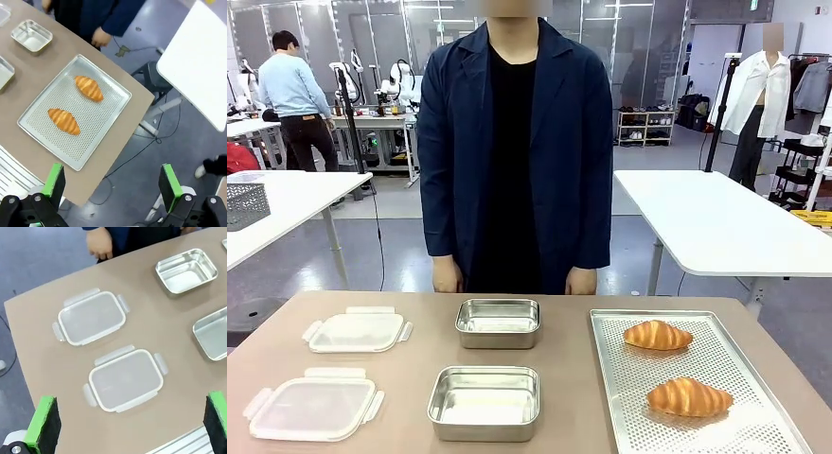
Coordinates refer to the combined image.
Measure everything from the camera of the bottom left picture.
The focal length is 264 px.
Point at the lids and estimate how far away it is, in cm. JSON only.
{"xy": [90, 316], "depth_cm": 78.2}
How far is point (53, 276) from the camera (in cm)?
189.4
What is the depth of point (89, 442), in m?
0.648
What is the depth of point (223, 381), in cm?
72.2
